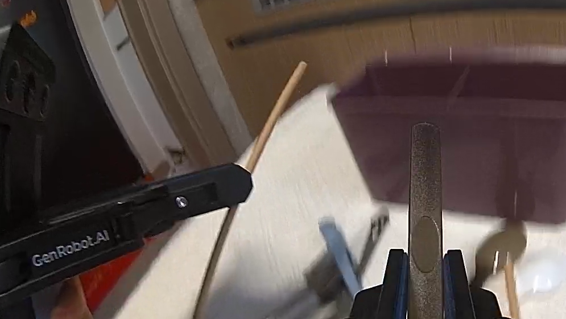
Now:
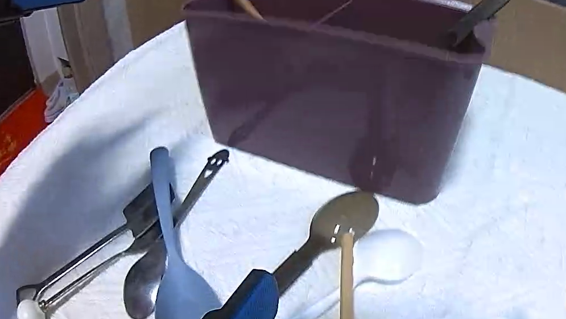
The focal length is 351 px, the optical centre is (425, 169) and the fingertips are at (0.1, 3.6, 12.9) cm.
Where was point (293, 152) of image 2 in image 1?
[445, 199]
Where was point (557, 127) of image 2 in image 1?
out of view
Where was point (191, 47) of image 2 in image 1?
[344, 135]
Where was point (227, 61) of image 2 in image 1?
[378, 139]
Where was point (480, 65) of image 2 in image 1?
out of view
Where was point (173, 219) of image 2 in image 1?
[354, 274]
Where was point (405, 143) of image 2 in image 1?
[539, 179]
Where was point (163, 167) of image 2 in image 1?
[335, 233]
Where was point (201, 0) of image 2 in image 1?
[342, 93]
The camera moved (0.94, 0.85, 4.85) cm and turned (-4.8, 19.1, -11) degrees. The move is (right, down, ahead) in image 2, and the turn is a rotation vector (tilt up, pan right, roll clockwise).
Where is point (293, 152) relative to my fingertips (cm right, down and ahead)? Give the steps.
In image 1: (445, 199)
Lens distortion: too large to triangulate
Depth ≈ 21.6 cm
Right of the camera ≈ -8.5 cm
Down from the camera ≈ -1.1 cm
From the fingertips = (right, down, depth) − fingertips = (-8.5, -1.1, 21.6) − (0.1, 3.6, 12.9) = (-8.6, -4.7, 8.7) cm
Is that point where the fingertips would close? no
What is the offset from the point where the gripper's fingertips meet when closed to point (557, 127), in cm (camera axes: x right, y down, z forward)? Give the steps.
In image 1: out of view, so can't triangulate
Depth ≈ 31.9 cm
Right of the camera ≈ 12.8 cm
Down from the camera ≈ -4.0 cm
From the fingertips = (right, down, depth) − fingertips = (12.8, -4.0, 31.9) − (0.1, 3.6, 12.9) = (12.7, -7.6, 19.0) cm
Is that point where the fingertips would close? no
